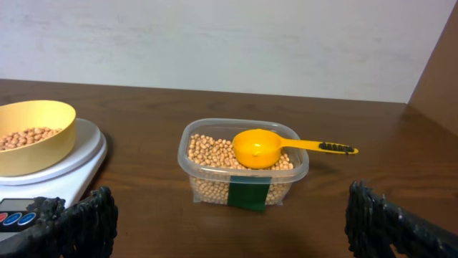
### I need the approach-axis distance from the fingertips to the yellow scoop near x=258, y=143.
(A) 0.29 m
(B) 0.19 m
B

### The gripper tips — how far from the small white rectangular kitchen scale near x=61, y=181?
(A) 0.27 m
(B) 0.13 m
A

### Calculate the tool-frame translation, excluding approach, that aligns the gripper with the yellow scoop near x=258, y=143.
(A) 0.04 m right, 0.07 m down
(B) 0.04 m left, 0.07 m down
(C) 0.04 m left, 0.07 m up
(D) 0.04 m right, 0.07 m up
A

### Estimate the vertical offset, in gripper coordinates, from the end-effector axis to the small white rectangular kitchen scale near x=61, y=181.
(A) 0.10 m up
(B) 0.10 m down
B

